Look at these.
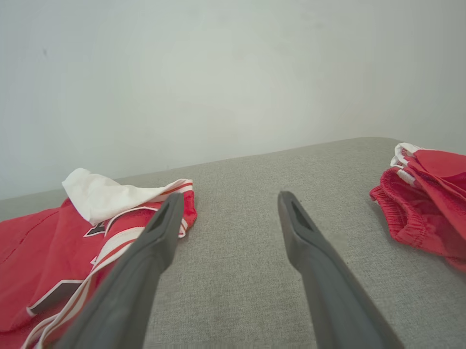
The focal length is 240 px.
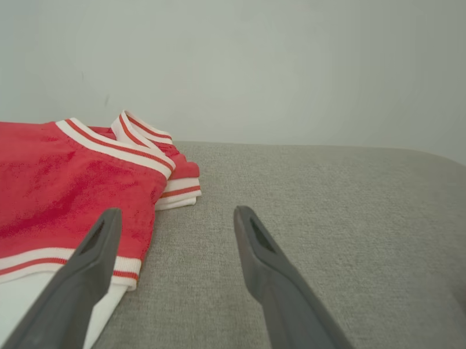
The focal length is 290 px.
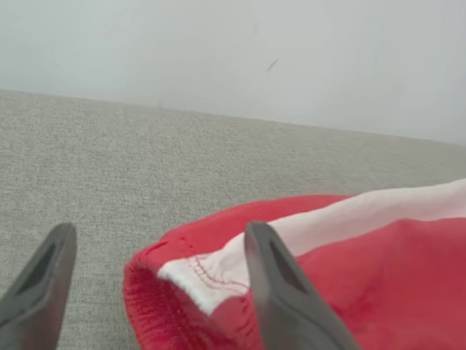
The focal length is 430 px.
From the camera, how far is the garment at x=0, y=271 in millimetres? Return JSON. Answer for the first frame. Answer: {"estimate_mm": 227}
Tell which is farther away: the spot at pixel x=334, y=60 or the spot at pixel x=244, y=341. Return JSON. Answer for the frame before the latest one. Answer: {"estimate": "spot at pixel x=334, y=60"}
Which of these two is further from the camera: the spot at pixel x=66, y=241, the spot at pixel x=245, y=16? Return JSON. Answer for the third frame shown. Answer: {"estimate": "spot at pixel x=245, y=16"}
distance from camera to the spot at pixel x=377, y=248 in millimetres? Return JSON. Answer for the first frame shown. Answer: {"estimate_mm": 208}
